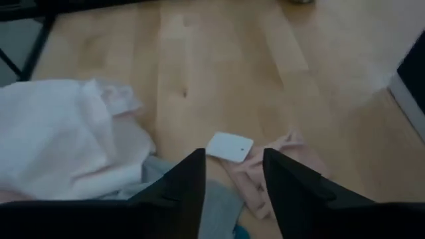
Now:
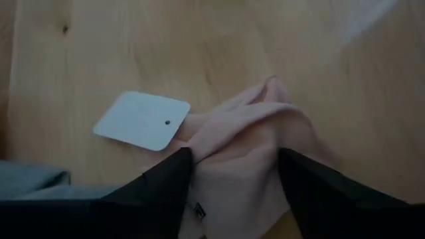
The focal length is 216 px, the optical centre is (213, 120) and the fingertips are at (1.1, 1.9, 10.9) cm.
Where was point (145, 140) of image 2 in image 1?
[234, 158]
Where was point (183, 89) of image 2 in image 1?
[248, 133]
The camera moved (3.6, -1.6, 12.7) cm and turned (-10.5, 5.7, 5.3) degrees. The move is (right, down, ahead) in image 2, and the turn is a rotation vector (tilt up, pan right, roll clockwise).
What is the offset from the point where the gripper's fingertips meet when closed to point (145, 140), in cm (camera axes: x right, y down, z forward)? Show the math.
Same point in image 1: (234, 158)
Lens distortion: small
Without the rotation = (234, 158) rotated by (10.5, -5.7, -5.3) degrees = (214, 117)
Disparity in x = 214 − 145 = 69 px
Pixels from centre = 214 − 213 = 1 px
Depth = (focal length × move right − pixels from centre × move ahead) ÷ disparity = (216 × 3.6 − 1 × 12.7) ÷ 69 = (777.6 − 12.7) ÷ 69 = 764.9 ÷ 69 = 11.1 cm
Right of the camera = (x − centre x) × depth ÷ focal length = (145 − 213) × 11.1 ÷ 216 = -3.5 cm
Down from the camera = (y − centre y) × depth ÷ focal length = (140 − 120) × 11.1 ÷ 216 = 1.0 cm
From the fingertips = (right, down, depth) − fingertips = (-3.5, 1.0, 11.1) − (1.1, 1.9, 10.9) = (-4.6, -0.9, 0.2) cm
If I closed now, would that point be between the fingertips? maybe
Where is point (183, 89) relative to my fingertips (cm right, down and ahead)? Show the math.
Same point in image 1: (248, 133)
Lens distortion: small
Without the rotation = (248, 133) rotated by (10.5, -5.7, -5.3) degrees = (226, 91)
Disparity in x = 226 − 183 = 43 px
Pixels from centre = 226 − 213 = 13 px
Depth = (focal length × move right − pixels from centre × move ahead) ÷ disparity = (216 × 3.6 − 13 × 12.7) ÷ 43 = (777.6 − 165.1) ÷ 43 = 612.5 ÷ 43 = 14.2 cm
Right of the camera = (x − centre x) × depth ÷ focal length = (183 − 213) × 14.2 ÷ 216 = -2.0 cm
Down from the camera = (y − centre y) × depth ÷ focal length = (89 − 120) × 14.2 ÷ 216 = -2.0 cm
From the fingertips = (right, down, depth) − fingertips = (-2.0, -2.0, 14.2) − (1.1, 1.9, 10.9) = (-3.1, -3.9, 3.3) cm
If I closed now, would that point be between the fingertips? no
